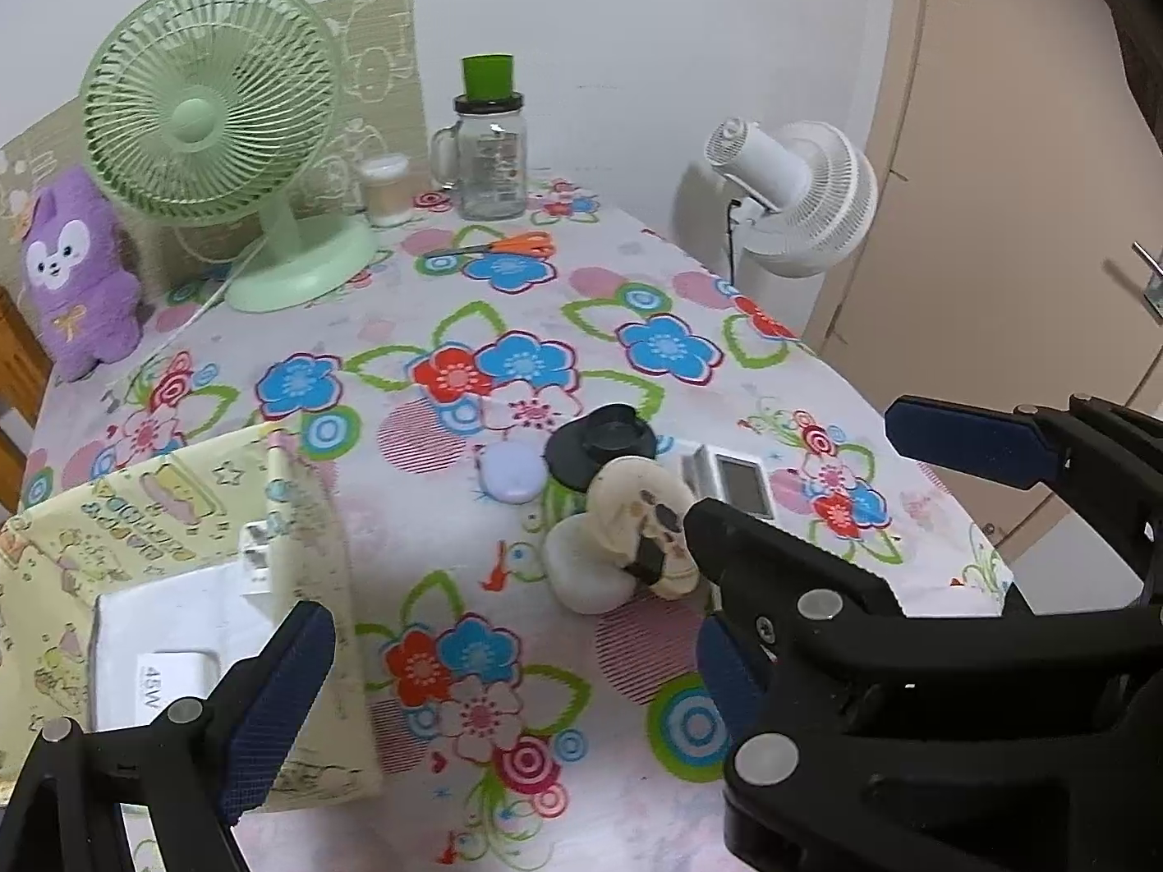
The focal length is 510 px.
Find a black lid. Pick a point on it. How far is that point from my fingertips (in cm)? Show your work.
Where the fingertips would meet: at (511, 602), depth ≈ 13.1 cm
Black lid: at (577, 450), depth ≈ 30.7 cm
Forward = object depth - fingertip depth = 30.7 - 13.1 = 17.6 cm
Right of the fingertips ≈ 4.0 cm
Down from the fingertips ≈ -4.7 cm
Straight-line distance = sqrt(forward^2 + right^2 + down^2) = sqrt(17.6^2 + 4.0^2 + (-4.7)^2) = 18.7 cm
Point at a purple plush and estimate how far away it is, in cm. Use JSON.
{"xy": [103, 291], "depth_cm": 36.1}
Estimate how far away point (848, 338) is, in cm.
112.5
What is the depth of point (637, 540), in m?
0.242
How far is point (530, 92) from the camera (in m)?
0.528
